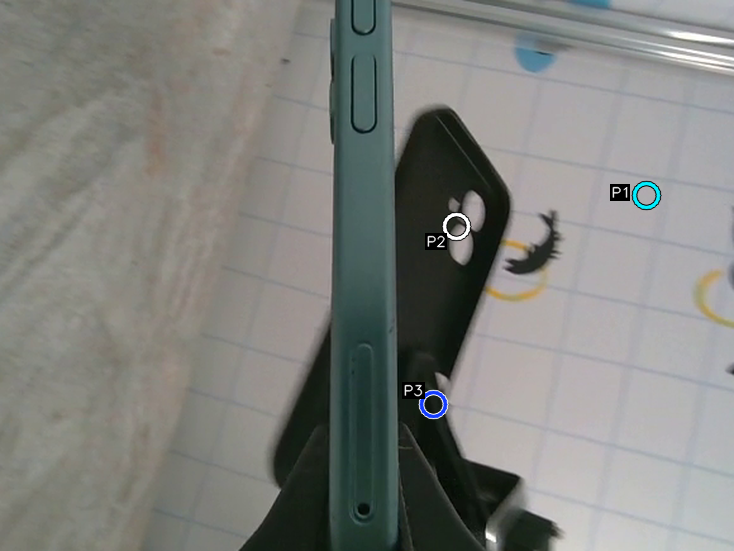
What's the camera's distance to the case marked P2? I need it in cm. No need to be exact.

Roughly 21 centimetres from the viewpoint.

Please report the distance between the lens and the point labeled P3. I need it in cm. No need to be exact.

It's 20 centimetres away.

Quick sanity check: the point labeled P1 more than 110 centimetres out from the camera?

No

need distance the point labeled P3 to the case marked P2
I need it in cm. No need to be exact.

That's roughly 7 centimetres.

